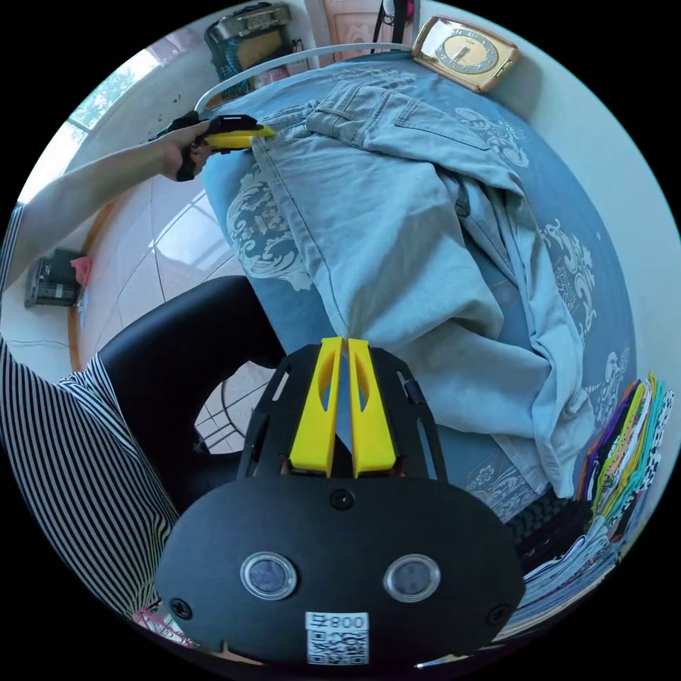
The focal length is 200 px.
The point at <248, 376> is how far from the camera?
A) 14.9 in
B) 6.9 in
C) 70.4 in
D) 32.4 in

D

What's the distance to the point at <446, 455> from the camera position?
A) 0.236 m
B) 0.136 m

A

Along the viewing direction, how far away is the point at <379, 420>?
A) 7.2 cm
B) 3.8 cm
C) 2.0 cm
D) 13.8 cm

A

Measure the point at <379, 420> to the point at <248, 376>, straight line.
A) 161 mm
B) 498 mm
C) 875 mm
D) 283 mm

C

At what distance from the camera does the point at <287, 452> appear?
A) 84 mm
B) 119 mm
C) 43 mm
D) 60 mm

D

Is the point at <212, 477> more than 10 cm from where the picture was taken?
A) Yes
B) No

A

